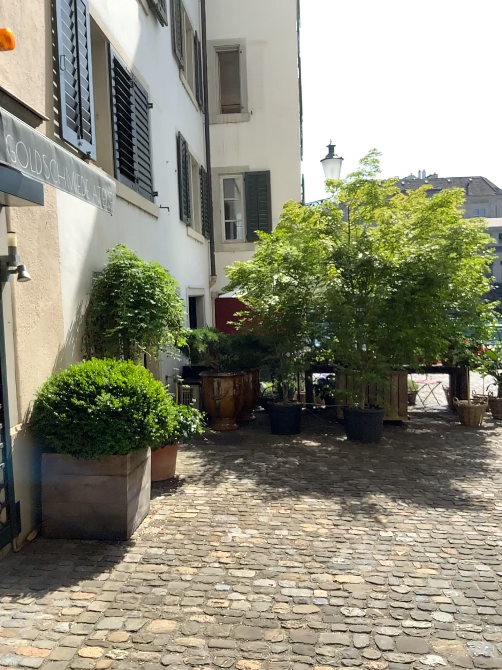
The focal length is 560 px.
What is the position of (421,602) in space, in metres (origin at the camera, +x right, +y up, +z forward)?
(0.85, -1.35, 2.81)

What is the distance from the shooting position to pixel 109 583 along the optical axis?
2.97 meters

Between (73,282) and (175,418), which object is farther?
(73,282)

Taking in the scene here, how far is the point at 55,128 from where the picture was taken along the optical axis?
4309mm

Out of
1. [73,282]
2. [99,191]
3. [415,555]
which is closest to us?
[99,191]

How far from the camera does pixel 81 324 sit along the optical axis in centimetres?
463

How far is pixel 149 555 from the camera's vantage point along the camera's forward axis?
333cm

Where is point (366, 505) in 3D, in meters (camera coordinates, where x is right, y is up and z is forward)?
(0.89, -1.34, 4.36)

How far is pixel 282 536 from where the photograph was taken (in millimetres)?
3660

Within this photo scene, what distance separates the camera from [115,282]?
4738 millimetres

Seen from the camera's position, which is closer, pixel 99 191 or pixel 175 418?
pixel 99 191

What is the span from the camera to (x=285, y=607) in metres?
2.75

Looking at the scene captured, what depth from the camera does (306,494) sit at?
465 centimetres

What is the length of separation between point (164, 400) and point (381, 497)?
2.02m

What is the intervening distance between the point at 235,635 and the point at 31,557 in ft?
4.81

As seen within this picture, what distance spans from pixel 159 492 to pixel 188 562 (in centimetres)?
145

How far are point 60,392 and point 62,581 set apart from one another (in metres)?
1.14

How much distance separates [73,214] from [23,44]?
4.08ft

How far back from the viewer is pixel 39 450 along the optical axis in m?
3.65

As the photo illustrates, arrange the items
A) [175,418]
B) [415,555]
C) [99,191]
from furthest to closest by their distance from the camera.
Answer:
[175,418] > [415,555] > [99,191]

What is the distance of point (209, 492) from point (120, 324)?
1581 mm

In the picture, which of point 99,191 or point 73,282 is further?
point 73,282

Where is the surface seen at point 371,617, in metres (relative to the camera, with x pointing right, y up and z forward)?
(0.57, -1.35, 2.67)
